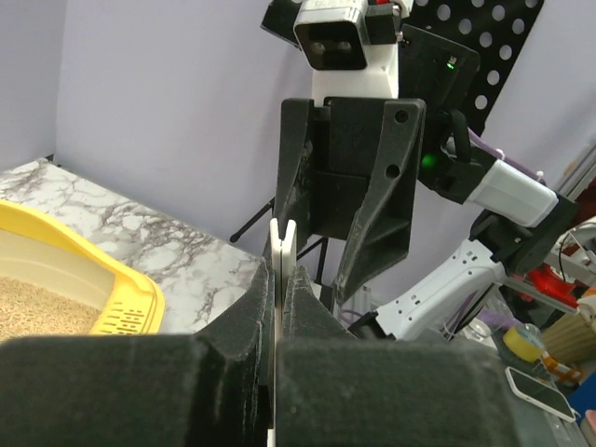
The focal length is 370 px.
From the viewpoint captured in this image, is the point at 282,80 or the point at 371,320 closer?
the point at 371,320

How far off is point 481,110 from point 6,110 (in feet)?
2.898

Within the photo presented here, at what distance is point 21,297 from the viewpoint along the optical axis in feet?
1.698

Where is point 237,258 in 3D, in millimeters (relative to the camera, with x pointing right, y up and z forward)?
(-139, -67, 810)

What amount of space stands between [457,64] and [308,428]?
0.310m

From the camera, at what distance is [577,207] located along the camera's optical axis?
0.456m

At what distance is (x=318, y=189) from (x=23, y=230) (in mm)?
466

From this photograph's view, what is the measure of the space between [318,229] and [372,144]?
7.6cm

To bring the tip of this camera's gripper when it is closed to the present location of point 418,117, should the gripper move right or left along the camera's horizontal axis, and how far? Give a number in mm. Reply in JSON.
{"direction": "right", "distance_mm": 74}

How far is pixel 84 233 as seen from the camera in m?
0.686

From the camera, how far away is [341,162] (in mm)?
249

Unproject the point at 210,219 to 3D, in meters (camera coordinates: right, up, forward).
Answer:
(-0.216, 0.021, 0.879)

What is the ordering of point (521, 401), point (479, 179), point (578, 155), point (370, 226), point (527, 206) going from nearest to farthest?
point (370, 226) < point (479, 179) < point (527, 206) < point (578, 155) < point (521, 401)

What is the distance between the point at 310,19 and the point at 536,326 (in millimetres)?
1204

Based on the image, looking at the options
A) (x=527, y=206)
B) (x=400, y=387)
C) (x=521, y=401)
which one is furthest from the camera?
(x=521, y=401)

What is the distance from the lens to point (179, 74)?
74.9cm

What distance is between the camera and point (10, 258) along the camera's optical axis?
0.532 meters

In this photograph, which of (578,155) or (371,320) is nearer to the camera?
(371,320)

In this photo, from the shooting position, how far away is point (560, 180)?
69.7 cm

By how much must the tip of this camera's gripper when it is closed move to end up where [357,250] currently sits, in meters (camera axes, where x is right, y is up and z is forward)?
(0.037, 0.006, 0.050)

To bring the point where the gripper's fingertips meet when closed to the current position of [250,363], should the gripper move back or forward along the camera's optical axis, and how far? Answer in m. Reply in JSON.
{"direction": "back", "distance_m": 0.094}

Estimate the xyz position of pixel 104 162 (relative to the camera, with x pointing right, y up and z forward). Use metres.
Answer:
(-0.467, 0.156, 0.863)

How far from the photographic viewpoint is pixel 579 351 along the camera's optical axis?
219.4 centimetres

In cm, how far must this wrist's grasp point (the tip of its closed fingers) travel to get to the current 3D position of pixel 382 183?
9.3

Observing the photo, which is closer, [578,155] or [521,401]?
[578,155]

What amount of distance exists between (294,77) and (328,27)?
21.13 inches

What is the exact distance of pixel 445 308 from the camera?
0.536 metres
